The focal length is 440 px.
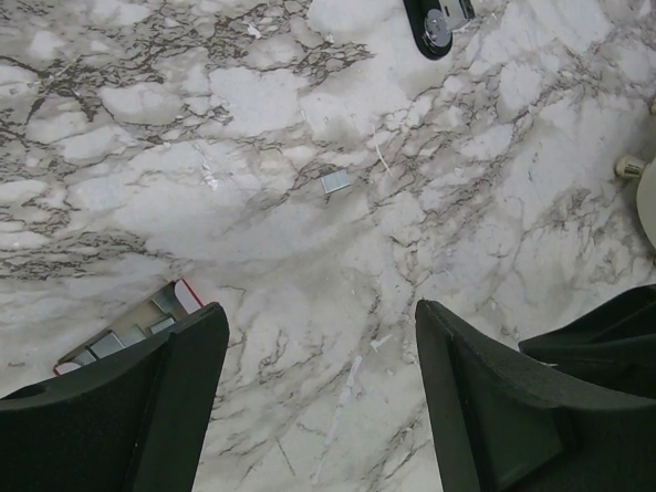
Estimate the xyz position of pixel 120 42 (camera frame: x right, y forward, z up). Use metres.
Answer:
(-0.109, 0.231, 0.107)

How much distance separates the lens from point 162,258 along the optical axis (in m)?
0.24

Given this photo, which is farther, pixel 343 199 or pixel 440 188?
pixel 440 188

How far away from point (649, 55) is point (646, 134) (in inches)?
4.05

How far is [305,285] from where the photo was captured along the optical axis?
28.5 centimetres

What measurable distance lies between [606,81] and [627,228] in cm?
17.5

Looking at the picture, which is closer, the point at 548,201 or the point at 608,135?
the point at 548,201

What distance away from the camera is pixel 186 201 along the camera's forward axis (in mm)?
247

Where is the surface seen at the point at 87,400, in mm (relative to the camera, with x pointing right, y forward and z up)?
(-39, 70, -25)

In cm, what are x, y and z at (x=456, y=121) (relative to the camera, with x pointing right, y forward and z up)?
(10.7, 36.0, 10.4)

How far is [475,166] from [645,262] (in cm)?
33.3

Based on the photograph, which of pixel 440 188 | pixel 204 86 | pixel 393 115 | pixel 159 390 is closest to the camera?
pixel 159 390

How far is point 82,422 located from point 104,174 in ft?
0.62

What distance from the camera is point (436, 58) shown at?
13.63 inches

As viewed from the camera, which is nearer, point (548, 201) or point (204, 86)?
point (204, 86)

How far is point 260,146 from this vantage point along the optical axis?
0.27 meters

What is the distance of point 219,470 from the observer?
0.832 feet

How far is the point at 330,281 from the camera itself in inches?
11.61

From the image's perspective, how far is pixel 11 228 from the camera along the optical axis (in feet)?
0.68

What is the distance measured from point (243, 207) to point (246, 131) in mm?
46

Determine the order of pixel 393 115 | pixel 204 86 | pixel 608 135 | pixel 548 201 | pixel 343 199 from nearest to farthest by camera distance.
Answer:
1. pixel 204 86
2. pixel 343 199
3. pixel 393 115
4. pixel 548 201
5. pixel 608 135

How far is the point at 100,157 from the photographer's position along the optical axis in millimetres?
226
